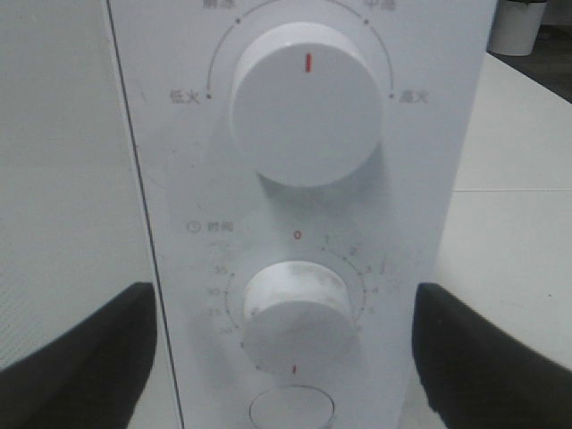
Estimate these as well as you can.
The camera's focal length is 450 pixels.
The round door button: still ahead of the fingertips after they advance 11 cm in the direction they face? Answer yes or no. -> no
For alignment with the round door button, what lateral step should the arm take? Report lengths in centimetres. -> right by 0.4
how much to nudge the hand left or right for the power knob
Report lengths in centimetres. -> right by 0.4
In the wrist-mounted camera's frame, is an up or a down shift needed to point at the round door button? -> down
